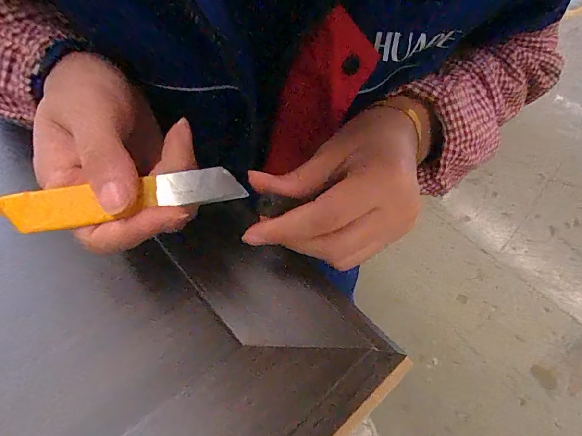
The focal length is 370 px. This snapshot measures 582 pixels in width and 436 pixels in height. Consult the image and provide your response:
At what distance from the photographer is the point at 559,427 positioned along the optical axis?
1074 millimetres

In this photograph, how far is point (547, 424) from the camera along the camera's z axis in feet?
3.533

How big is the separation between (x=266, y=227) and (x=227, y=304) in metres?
0.052

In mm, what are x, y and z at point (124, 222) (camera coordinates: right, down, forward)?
(-76, 2, 180)

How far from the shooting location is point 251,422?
6.72 inches

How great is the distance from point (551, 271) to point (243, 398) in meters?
1.693

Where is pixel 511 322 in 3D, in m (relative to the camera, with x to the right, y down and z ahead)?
(0.786, 0.374, 1.260)

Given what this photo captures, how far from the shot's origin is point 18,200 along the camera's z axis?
0.585 feet

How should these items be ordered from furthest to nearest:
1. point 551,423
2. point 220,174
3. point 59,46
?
point 551,423, point 59,46, point 220,174

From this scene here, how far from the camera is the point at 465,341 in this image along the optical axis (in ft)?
3.998

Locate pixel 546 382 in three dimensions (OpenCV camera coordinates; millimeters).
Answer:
(827, 535, 1136)

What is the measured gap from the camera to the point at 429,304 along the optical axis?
4.326 feet

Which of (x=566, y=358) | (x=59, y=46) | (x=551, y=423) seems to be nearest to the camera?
(x=59, y=46)

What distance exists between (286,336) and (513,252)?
1.650 meters

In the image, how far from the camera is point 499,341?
1217 millimetres

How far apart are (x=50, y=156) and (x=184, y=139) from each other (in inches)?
2.38

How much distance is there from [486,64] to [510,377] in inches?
48.06

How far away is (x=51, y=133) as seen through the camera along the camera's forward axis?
0.188 m

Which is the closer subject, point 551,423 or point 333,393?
point 333,393

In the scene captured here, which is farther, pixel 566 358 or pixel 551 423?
pixel 566 358

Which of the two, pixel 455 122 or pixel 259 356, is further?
pixel 455 122

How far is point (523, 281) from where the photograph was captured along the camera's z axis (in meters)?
1.418

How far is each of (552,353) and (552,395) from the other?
0.470 feet
